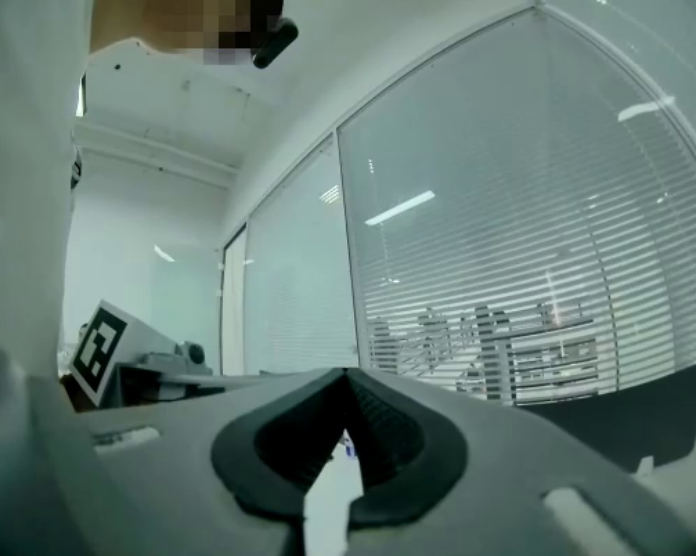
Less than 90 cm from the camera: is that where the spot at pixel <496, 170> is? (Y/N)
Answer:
Y.
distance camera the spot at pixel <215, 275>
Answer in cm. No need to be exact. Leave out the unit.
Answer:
230
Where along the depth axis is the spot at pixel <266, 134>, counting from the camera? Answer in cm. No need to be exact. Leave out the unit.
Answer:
192
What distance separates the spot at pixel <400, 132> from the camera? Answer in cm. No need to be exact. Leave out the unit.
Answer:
76
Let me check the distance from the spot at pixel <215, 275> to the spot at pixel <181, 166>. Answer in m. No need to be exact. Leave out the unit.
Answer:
1.56
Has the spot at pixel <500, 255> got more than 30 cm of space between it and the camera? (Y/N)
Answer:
Y.
